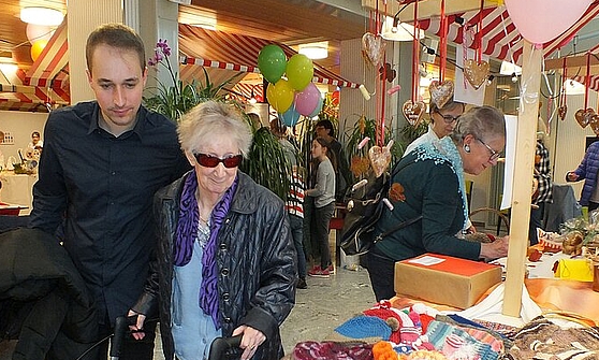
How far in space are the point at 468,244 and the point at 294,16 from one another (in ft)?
18.0

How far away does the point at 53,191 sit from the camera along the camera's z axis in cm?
190

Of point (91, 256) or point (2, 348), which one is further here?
point (2, 348)

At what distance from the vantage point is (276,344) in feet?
5.70

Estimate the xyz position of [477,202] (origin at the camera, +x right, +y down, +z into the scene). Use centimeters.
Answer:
(367, 48, 1105)

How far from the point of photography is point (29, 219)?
6.31 ft

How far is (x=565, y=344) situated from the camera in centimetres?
156

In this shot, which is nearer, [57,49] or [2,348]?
[2,348]

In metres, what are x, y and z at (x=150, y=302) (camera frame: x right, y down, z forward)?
(-0.50, 0.42, 1.77)

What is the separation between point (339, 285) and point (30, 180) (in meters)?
5.80

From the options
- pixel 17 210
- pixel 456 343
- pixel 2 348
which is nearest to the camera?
pixel 456 343

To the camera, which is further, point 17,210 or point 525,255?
point 17,210

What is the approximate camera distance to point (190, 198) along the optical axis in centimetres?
170

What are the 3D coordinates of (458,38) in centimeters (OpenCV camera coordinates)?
(108, -95, 366)

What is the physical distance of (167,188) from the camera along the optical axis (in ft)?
5.64

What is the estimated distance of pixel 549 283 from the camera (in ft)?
7.25

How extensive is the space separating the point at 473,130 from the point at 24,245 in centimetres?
185

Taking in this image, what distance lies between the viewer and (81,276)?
1814 mm

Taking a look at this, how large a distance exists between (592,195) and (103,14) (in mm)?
5547

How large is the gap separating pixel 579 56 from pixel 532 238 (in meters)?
1.84

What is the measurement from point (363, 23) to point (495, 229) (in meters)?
4.51

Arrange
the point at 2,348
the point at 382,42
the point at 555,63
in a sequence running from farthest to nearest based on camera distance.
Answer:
the point at 555,63, the point at 2,348, the point at 382,42

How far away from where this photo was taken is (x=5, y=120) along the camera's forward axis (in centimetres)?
1422
